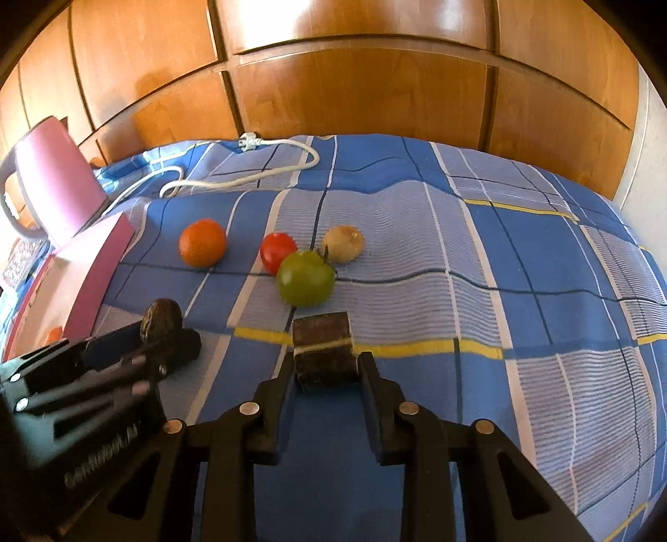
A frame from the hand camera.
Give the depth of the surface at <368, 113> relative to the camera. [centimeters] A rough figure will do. 30 centimeters
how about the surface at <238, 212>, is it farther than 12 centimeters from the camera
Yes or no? yes
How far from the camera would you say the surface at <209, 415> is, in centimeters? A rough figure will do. 11 centimeters
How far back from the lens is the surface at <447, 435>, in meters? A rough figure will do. 0.07 meters
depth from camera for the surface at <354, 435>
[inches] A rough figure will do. 4 inches
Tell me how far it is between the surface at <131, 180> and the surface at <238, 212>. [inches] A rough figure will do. 15 inches
